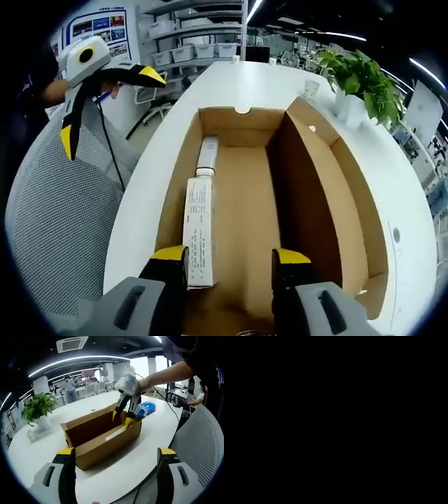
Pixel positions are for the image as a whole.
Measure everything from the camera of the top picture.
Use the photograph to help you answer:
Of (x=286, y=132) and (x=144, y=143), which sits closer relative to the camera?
(x=286, y=132)

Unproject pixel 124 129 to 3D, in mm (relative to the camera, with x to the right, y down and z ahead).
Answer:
(-1402, -661, 1491)

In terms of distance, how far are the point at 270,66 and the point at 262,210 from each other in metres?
1.320

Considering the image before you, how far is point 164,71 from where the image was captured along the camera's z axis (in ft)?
5.521

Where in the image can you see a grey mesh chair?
(63, 210)

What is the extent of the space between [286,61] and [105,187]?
6155 millimetres

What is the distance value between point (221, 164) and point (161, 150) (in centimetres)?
14.2

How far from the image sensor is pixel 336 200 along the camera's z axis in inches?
5.34

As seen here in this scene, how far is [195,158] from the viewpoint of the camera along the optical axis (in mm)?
222

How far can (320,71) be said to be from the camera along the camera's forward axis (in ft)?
12.096

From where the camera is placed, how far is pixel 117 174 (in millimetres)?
236

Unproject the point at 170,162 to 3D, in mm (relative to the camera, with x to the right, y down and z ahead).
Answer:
(-116, -33, 269)

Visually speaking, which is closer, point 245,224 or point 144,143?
point 245,224

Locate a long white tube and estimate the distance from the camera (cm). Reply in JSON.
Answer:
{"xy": [200, 217], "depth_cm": 13.9}

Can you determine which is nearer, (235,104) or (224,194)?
(224,194)

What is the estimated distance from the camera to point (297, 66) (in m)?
4.008

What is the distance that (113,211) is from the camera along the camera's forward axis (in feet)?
0.705

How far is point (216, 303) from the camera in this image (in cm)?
13.2

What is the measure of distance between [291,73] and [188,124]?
1.035 metres
